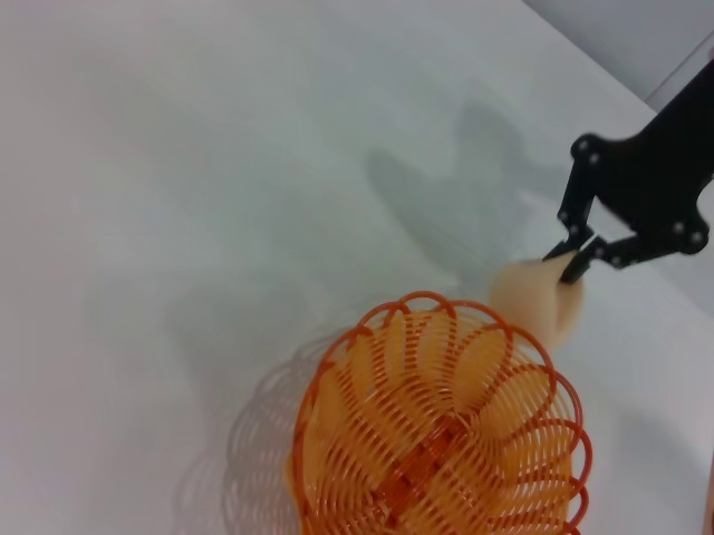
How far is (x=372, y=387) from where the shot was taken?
323mm

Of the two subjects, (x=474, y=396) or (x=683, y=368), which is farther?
(x=683, y=368)

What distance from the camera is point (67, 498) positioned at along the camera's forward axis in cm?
25.7

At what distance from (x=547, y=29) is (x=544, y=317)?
54.9cm

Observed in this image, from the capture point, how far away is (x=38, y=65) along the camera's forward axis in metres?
0.382

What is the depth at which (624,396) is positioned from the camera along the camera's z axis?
0.461 meters

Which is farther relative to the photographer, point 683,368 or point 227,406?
point 683,368

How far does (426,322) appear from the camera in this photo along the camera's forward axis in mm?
336

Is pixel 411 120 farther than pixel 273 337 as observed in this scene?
Yes

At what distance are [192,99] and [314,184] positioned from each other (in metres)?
0.092

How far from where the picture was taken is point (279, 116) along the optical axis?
46.2 centimetres

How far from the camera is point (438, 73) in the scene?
61.5cm

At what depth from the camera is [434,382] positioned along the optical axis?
0.348 m

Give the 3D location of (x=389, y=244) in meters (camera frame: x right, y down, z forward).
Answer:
(0.026, -0.017, 0.438)

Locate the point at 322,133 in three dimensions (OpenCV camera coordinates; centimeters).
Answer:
(-1.8, -9.6, 47.5)

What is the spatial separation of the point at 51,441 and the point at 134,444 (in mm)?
31

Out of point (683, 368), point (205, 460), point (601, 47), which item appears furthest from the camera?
point (601, 47)

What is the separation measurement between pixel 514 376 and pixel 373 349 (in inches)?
3.39

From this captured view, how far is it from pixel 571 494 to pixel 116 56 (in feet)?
1.152

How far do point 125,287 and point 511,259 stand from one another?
282mm

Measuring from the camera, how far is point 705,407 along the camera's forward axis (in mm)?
501

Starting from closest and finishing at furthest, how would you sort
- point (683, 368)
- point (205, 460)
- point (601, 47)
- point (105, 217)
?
point (205, 460) → point (105, 217) → point (683, 368) → point (601, 47)

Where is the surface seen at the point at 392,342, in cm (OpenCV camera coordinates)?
(2.0, 3.5, 32.4)
